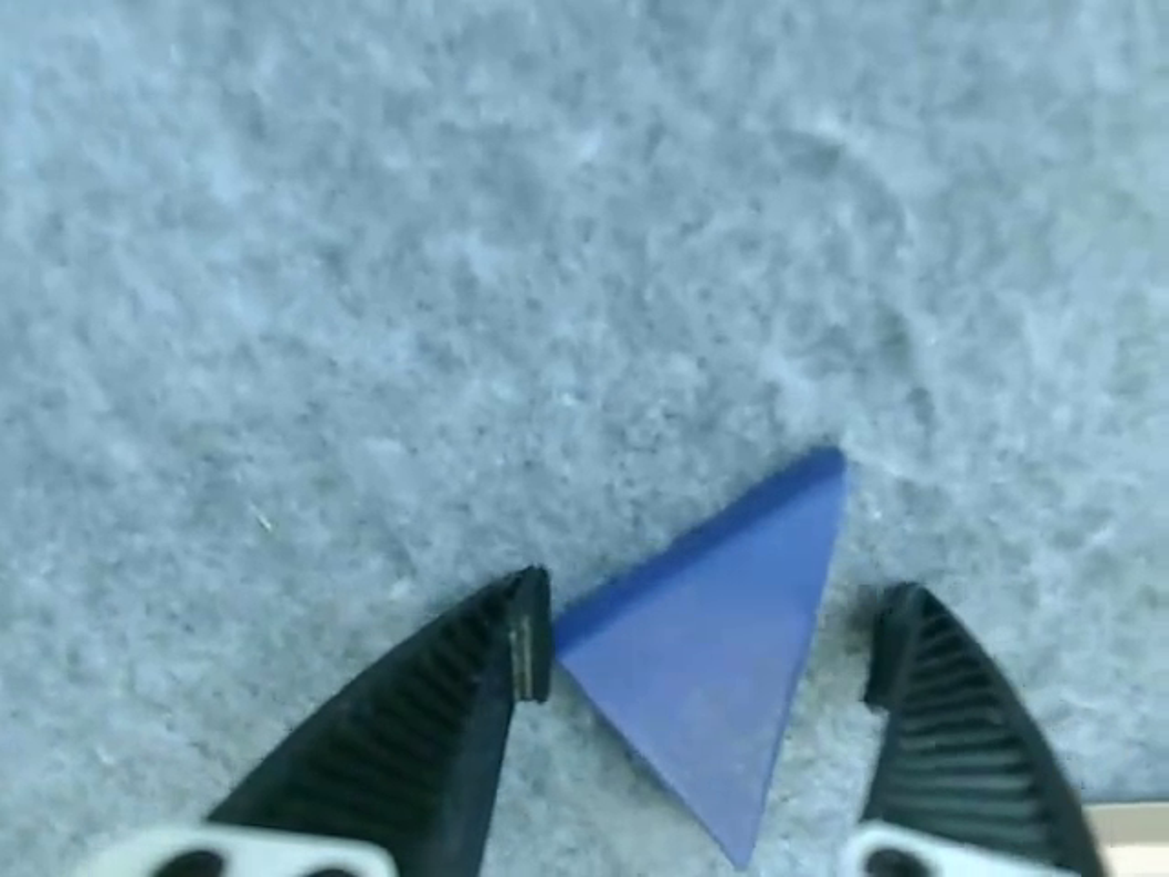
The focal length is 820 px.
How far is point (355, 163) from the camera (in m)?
0.10
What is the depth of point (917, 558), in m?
0.11
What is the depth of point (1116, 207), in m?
0.10
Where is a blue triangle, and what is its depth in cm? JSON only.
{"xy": [687, 649], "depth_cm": 10.8}
